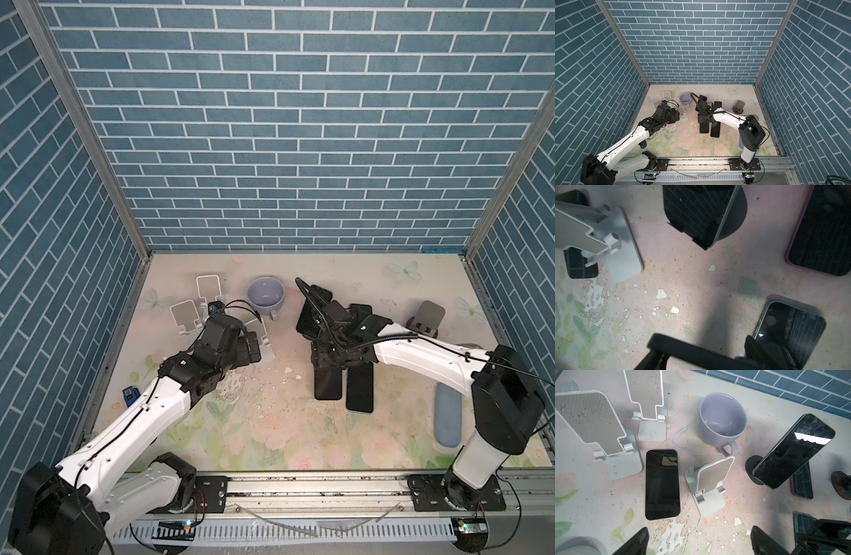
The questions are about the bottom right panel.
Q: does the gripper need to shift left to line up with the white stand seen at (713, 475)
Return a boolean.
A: false
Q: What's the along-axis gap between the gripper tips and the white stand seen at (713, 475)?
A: 0.09 meters
